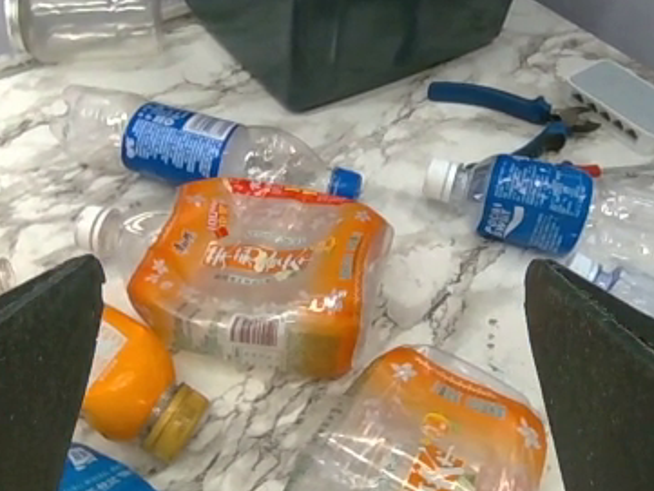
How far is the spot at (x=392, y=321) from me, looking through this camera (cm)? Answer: Depth: 47.9 centimeters.
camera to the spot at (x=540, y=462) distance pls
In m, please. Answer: Depth: 0.351 meters.
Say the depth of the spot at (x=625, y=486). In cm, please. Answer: Around 9.9 centimeters.
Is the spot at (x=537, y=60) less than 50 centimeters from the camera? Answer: No.
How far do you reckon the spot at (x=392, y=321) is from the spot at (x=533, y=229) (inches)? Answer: Around 4.8 inches.
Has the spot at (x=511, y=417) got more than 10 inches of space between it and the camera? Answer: Yes.
